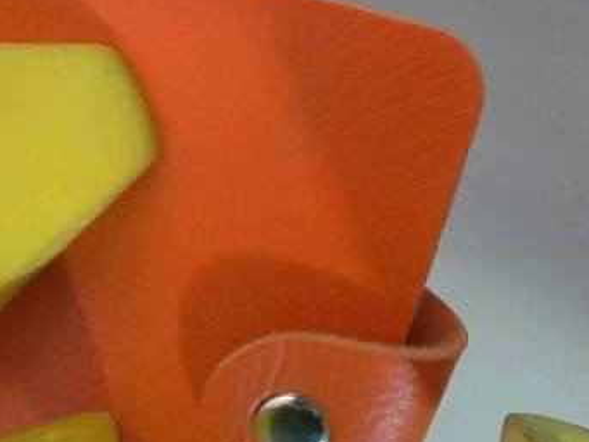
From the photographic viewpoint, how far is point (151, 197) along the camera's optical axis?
85mm

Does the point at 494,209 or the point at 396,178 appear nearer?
the point at 396,178

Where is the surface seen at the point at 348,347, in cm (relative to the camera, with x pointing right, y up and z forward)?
(0.6, -1.4, 7.6)

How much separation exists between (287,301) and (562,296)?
0.639ft

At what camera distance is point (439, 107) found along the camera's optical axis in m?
0.07

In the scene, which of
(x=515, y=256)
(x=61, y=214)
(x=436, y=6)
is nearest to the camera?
(x=61, y=214)

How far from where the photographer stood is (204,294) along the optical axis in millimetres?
88

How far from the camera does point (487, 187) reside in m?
0.27

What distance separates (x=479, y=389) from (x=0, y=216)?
9.02 inches

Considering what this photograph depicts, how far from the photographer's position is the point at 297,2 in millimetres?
74

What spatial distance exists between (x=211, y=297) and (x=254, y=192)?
0.01 m

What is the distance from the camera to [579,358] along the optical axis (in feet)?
0.81

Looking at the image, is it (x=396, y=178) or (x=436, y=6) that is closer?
(x=396, y=178)

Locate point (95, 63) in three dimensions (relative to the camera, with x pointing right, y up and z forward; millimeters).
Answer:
(-23, 18, 77)

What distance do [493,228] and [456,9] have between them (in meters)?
0.10

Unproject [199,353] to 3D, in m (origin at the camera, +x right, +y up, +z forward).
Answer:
(-0.013, -0.017, 0.090)

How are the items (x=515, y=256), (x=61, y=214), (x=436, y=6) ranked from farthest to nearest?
(x=436, y=6), (x=515, y=256), (x=61, y=214)

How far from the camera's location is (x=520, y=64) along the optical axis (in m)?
0.27

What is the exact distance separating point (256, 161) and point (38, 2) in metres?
0.03

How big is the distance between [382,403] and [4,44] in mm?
62

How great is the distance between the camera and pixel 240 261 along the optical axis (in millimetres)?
86

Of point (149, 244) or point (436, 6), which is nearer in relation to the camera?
point (149, 244)

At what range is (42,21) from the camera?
80 millimetres
